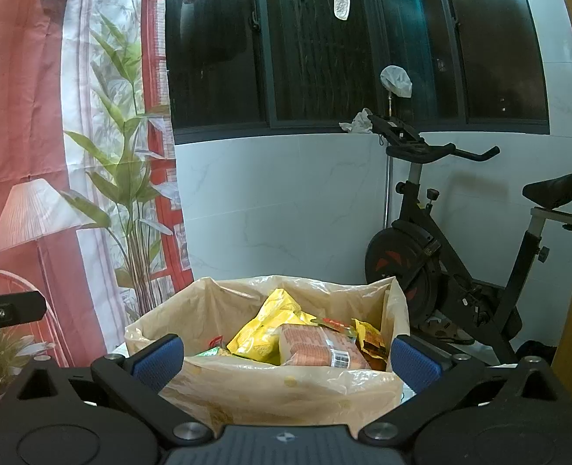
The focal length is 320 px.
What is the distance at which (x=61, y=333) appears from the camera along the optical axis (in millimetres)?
556

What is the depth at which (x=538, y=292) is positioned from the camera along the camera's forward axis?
1.002 m

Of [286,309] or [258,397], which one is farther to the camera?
[286,309]

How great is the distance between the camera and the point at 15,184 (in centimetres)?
46.2

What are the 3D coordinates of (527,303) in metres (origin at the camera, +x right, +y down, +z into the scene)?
(1.004, 0.272, 1.056)

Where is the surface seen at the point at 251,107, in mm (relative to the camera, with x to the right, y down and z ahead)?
(-162, -604, 1482)

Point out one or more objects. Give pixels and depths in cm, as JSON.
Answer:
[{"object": "yellow snack bag", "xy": [268, 333], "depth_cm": 36.8}, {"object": "box liner", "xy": [271, 388], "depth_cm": 24.8}, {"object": "orange packet", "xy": [319, 351], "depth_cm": 28.6}, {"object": "wall", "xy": [288, 204], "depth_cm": 144.9}]

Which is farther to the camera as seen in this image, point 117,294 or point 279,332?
point 117,294

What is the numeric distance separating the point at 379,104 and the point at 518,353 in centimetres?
148.8

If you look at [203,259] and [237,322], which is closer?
[237,322]

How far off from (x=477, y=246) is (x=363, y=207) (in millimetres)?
619

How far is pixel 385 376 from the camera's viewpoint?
22.6cm

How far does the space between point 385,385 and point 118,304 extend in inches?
27.85

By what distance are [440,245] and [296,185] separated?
67.8 centimetres

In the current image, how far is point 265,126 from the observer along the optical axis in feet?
4.814

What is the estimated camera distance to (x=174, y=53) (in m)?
1.250

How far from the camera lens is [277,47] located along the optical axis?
146.0 cm

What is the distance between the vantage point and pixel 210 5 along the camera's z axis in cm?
128.8
